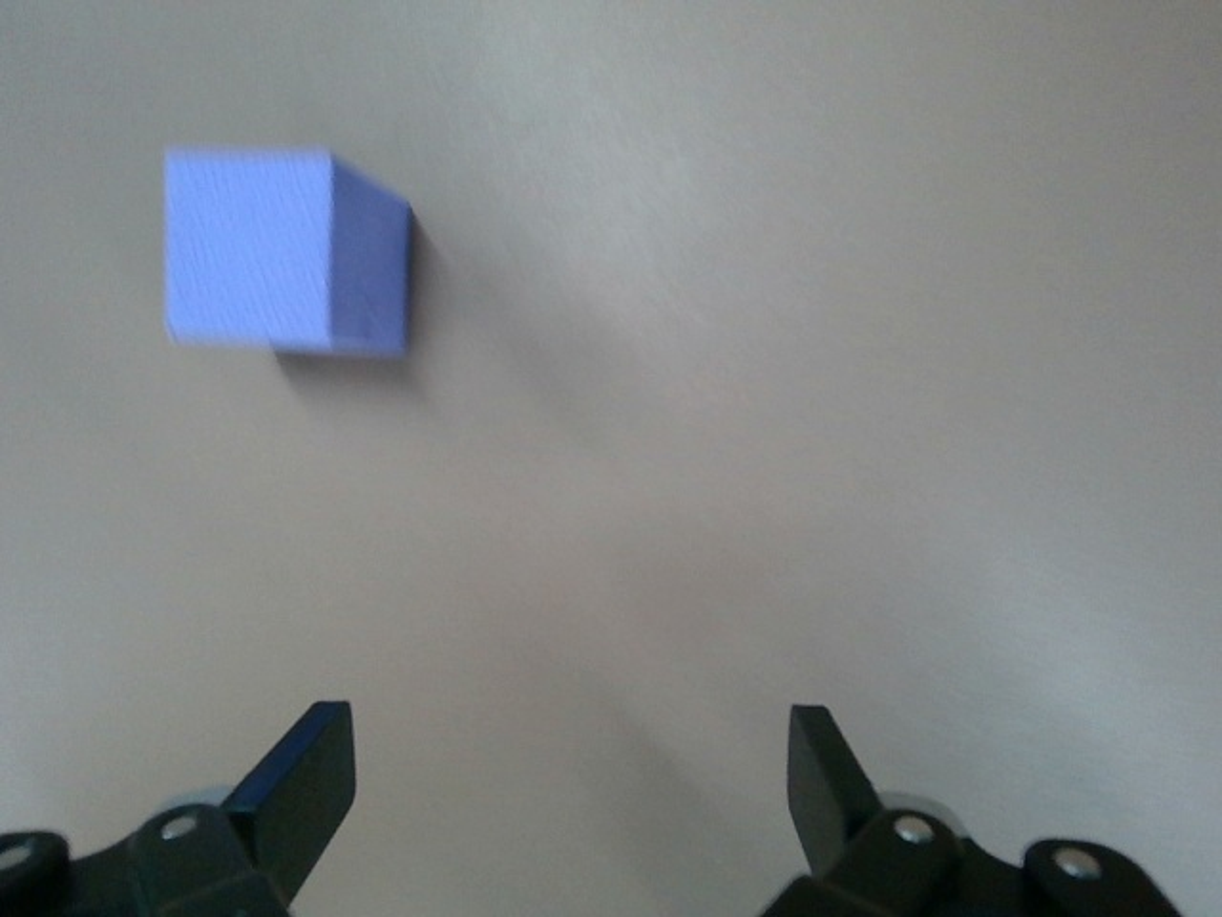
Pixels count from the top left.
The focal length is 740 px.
* **gripper opening for the purple block:** 8.2 cm
* **depth of the purple block:** 24.1 cm
